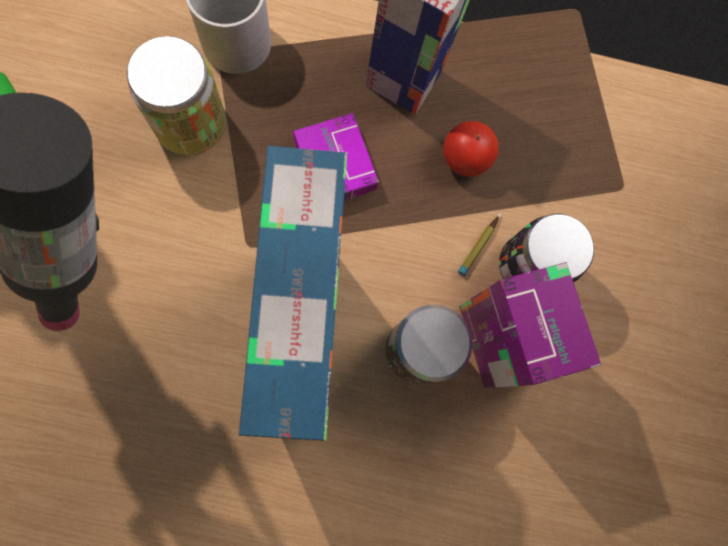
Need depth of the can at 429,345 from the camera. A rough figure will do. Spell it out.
Six hundred sixteen millimetres

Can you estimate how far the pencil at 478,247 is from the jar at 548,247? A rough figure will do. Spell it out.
One hundred three millimetres

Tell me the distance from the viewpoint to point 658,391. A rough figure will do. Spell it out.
Seven hundred thirty-five millimetres

